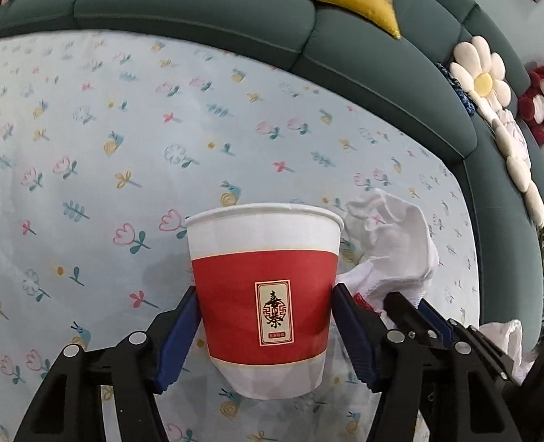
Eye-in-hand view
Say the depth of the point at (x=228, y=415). 11.4 cm
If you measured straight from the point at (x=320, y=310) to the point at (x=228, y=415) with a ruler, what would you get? 9.1 cm
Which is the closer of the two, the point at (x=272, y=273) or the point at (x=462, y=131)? the point at (x=272, y=273)
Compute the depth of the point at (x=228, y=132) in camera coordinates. 18.5 cm
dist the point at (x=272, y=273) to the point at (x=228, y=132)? 13.0 cm
